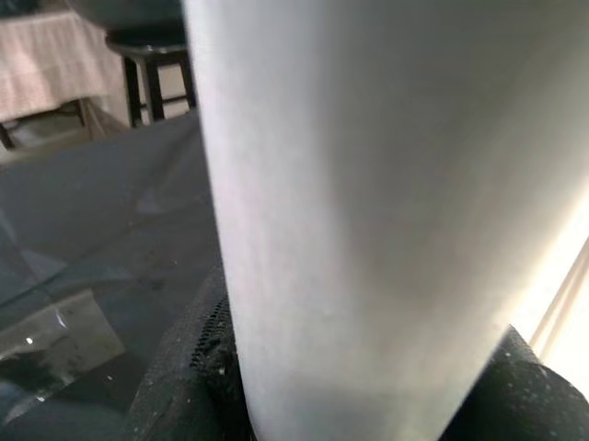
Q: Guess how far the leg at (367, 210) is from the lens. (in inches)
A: 1.9 in, roughly.
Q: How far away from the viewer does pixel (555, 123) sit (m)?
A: Somewhere near 0.042 m.
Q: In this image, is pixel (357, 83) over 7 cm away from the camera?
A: No.
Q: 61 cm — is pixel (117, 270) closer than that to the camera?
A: Yes.
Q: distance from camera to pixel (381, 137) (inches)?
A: It's 1.7 in away.
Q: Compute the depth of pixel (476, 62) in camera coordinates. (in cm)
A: It's 4.0 cm away.
